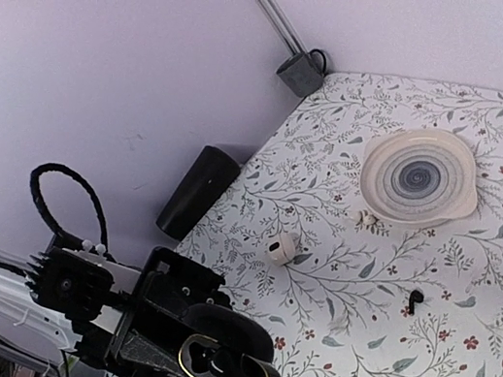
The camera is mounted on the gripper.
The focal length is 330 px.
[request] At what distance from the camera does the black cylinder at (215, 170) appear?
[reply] About 687 millimetres from the camera.
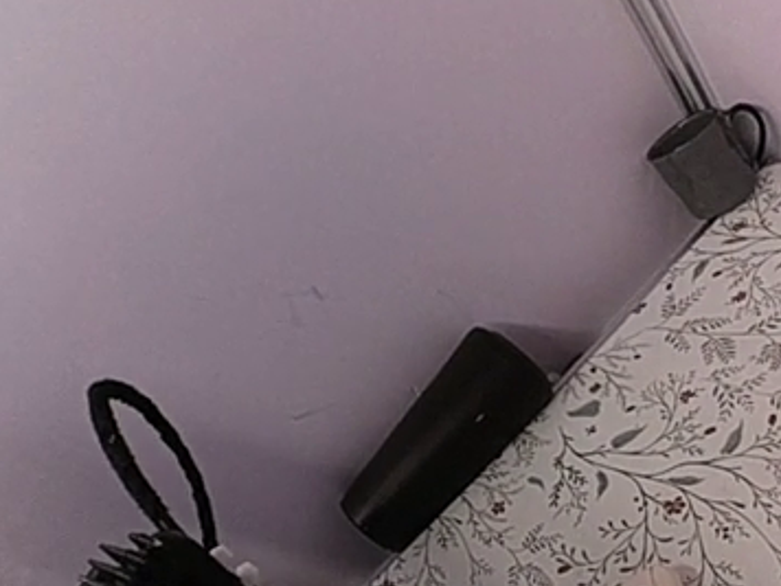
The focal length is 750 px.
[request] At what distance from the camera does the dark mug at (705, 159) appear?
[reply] About 710 millimetres from the camera.
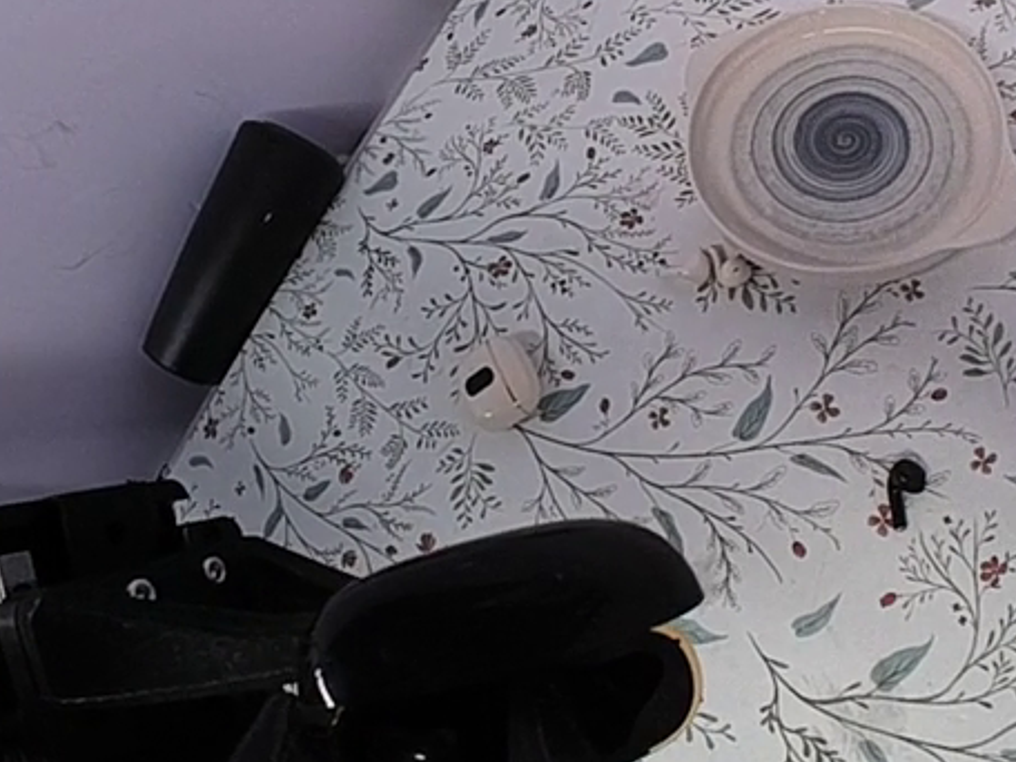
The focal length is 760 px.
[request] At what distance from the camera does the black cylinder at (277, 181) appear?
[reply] About 576 millimetres from the camera.
